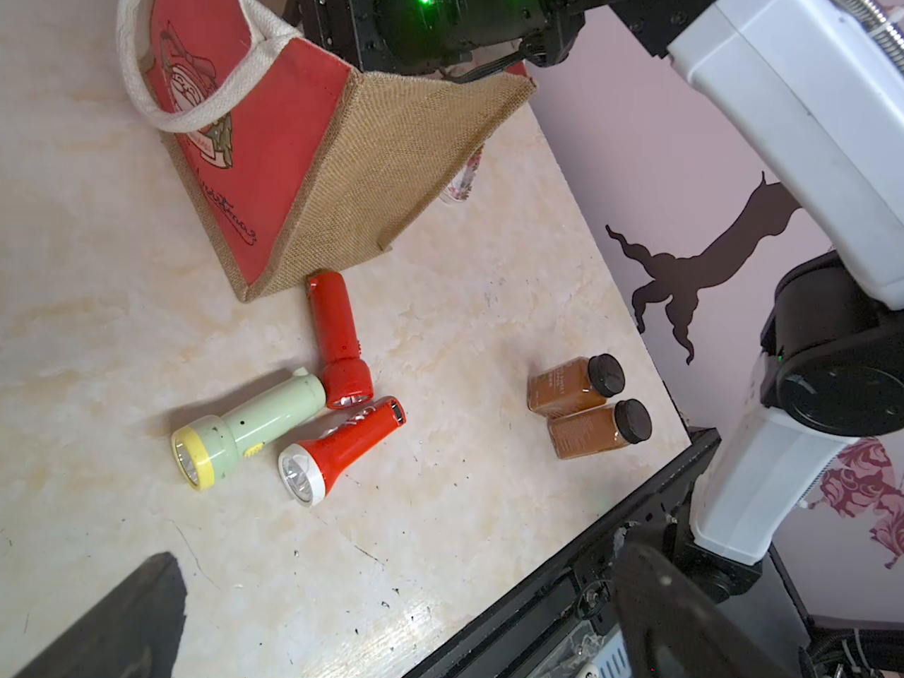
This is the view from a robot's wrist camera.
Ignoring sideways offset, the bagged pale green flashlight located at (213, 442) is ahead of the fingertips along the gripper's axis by 20.1 cm.
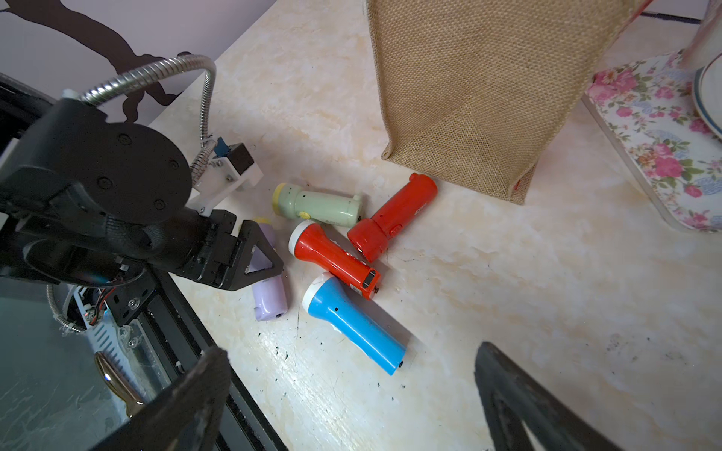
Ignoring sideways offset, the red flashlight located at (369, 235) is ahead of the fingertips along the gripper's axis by 19.2 cm.
